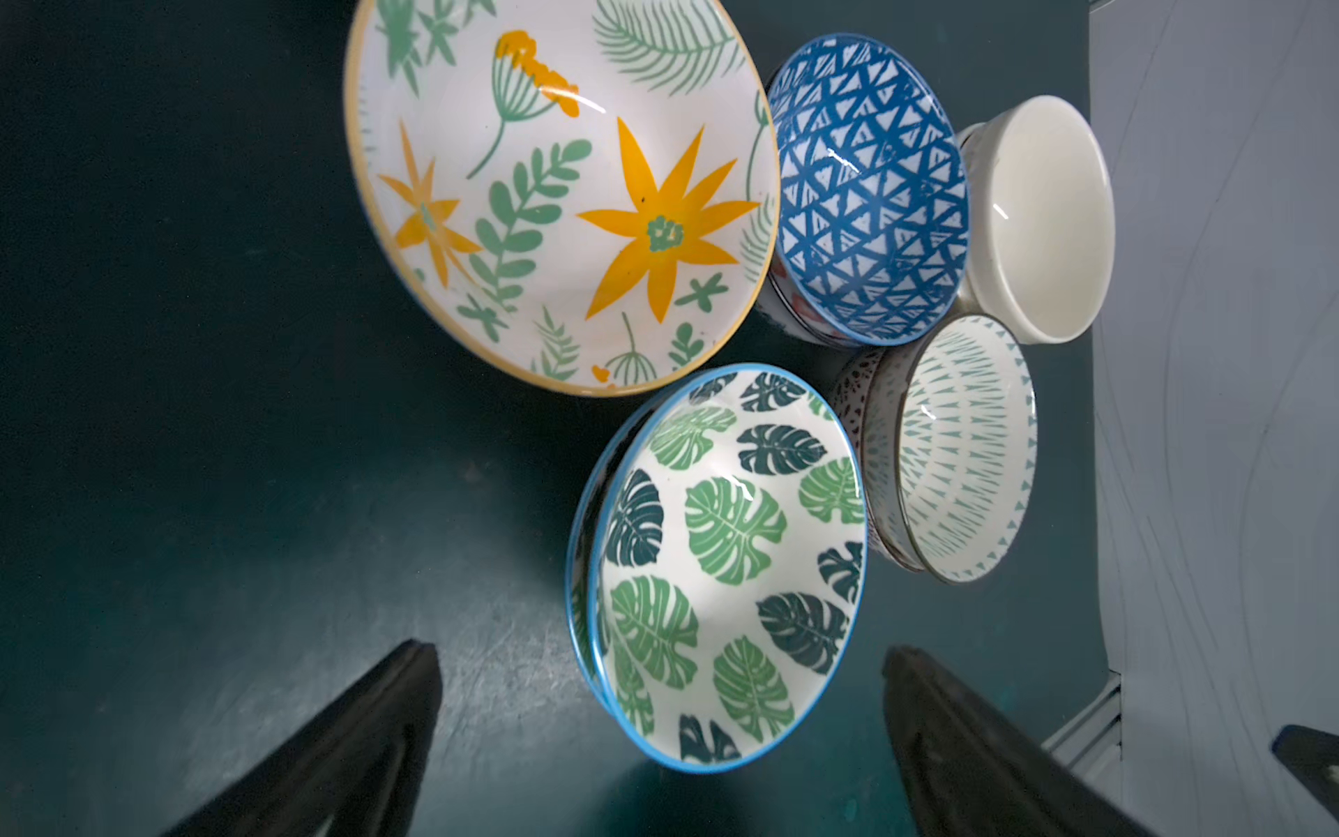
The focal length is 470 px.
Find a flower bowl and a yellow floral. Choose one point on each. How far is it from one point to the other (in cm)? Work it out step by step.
Flower bowl: pixel (565, 146), depth ≈ 16.1 cm
Yellow floral: pixel (671, 216), depth ≈ 17.3 cm
Offset across the image ≈ 4.1 cm
Depth offset = 17.3 - 16.1 = 1.2 cm
Distance = sqrt(offset across the image^2 + depth offset^2) = sqrt(4.1^2 + 1.2^2) = 4.3 cm
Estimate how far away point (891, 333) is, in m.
0.189
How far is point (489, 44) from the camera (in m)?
0.132
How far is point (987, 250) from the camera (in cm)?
20.7
